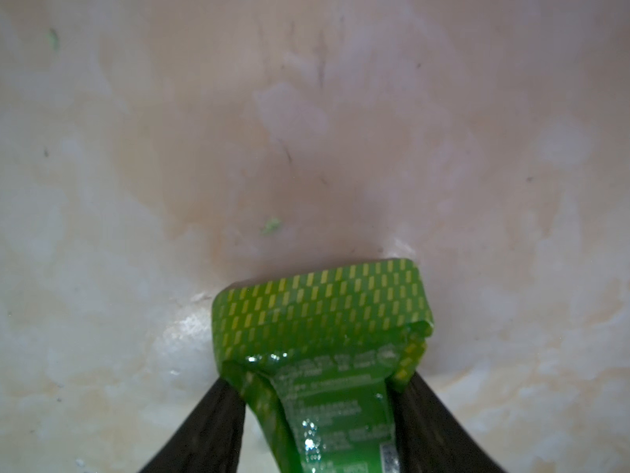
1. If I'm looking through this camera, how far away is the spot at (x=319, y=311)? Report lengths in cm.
I'd estimate 7.5 centimetres.
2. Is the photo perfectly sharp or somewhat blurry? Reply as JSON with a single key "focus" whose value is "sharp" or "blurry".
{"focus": "blurry"}
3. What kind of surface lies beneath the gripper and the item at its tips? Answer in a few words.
A pale, marbled, beige surface
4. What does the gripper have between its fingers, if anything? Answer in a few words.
A shiny green wrapper or packet
